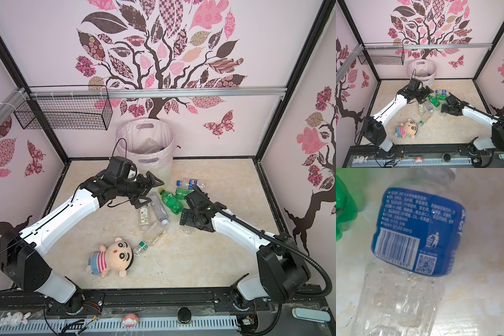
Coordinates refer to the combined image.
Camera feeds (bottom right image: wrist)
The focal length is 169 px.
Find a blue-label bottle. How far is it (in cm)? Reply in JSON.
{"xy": [411, 253], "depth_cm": 10.2}
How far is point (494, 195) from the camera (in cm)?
14.9
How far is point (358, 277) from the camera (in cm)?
17.8
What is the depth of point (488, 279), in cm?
15.5
